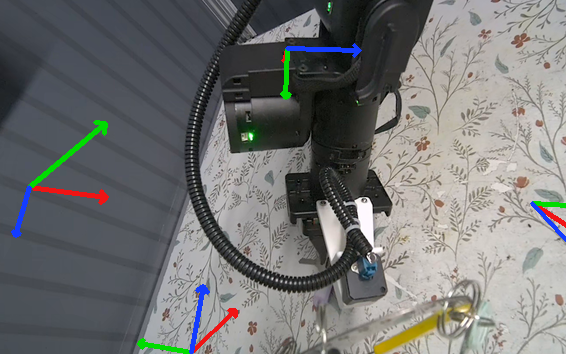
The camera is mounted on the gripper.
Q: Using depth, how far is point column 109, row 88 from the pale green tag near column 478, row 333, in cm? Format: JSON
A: {"result_cm": 64.9}
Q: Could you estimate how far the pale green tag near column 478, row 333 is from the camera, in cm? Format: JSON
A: {"result_cm": 23.1}
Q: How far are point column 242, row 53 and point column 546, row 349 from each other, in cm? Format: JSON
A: {"result_cm": 31.7}
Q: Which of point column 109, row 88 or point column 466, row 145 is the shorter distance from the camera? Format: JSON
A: {"result": "point column 466, row 145"}
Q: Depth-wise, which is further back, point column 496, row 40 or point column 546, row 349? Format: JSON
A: {"result": "point column 496, row 40"}
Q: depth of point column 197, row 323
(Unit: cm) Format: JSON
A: {"result_cm": 45.0}
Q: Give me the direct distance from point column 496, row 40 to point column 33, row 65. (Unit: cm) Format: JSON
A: {"result_cm": 65.3}
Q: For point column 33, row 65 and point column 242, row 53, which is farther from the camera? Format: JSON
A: {"result": "point column 33, row 65"}
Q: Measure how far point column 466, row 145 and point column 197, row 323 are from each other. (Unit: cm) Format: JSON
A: {"result_cm": 43.9}
